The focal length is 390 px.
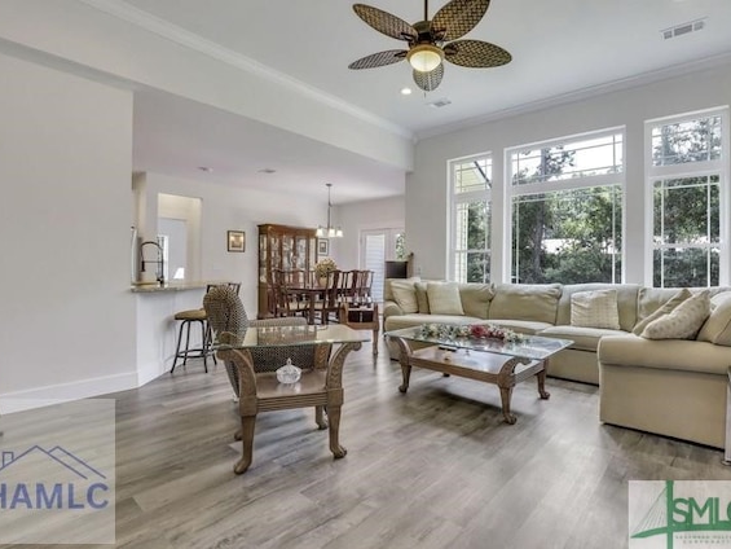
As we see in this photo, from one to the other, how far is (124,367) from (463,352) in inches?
121

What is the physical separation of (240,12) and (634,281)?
4.74 meters

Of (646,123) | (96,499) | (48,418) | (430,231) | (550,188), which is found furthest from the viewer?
(430,231)

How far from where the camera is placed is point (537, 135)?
497 cm

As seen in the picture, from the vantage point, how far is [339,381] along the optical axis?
2265mm

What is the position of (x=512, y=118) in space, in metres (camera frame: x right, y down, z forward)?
(2.01, -2.11, 5.18)

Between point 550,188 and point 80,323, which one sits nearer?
point 80,323

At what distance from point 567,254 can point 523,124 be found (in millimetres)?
1818

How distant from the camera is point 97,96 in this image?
327 centimetres

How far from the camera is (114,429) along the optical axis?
2661 mm

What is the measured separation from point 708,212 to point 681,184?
40cm

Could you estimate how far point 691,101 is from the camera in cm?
393

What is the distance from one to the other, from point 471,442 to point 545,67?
3.78 meters

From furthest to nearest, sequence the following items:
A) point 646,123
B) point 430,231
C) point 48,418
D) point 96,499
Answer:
point 430,231 → point 646,123 → point 48,418 → point 96,499

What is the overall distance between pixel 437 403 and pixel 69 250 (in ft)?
10.5

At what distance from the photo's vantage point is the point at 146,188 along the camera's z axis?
6805 mm

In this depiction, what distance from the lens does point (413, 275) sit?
627 centimetres

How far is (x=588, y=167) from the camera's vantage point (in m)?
4.75

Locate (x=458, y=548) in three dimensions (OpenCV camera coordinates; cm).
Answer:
(37, 109, 153)

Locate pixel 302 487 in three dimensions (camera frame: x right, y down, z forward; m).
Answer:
(-0.32, 1.08, 1.98)

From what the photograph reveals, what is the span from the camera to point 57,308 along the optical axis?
3.11 meters

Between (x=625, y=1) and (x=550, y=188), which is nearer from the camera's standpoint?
(x=625, y=1)

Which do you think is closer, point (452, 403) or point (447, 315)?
point (452, 403)
